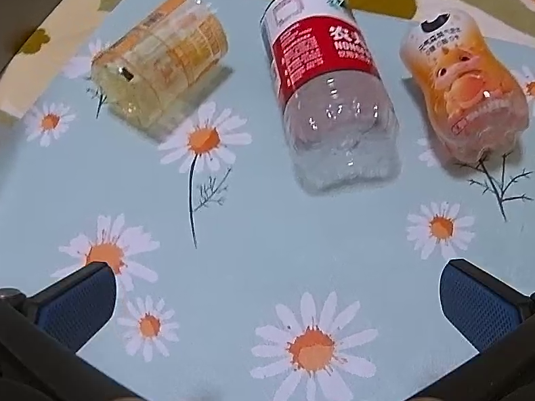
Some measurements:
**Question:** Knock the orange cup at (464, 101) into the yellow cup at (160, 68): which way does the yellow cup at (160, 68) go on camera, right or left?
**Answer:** left

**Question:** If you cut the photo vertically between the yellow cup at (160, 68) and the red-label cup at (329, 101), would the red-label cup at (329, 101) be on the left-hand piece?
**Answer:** no

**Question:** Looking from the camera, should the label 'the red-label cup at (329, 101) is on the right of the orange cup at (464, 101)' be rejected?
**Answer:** yes

